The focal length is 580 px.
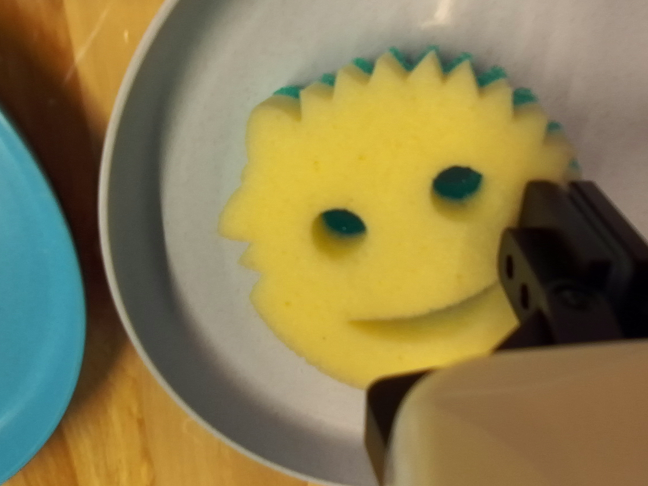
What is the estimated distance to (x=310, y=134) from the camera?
0.497ft

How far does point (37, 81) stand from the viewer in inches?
7.04

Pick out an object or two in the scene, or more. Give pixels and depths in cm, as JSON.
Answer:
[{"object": "yellow smiley sponge", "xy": [397, 189], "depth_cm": 15.6}]

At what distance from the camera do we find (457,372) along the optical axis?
0.078m

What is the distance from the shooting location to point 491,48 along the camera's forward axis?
0.606ft

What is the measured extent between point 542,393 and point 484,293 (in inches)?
3.89

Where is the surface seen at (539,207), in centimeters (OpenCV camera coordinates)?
(5.3, -0.9, 14.1)

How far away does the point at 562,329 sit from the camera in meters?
0.103

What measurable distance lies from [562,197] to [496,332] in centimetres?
4.9

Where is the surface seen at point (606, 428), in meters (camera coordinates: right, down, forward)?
(0.033, 0.022, 0.068)

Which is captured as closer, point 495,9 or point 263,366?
point 495,9

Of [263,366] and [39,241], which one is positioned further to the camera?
[263,366]

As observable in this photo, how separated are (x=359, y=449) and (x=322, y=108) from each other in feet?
0.554

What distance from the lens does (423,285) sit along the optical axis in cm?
16.7

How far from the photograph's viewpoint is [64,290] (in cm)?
19.9

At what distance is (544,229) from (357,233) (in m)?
0.056

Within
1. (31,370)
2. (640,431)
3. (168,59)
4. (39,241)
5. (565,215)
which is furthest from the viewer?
(31,370)

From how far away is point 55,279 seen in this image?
0.203 metres
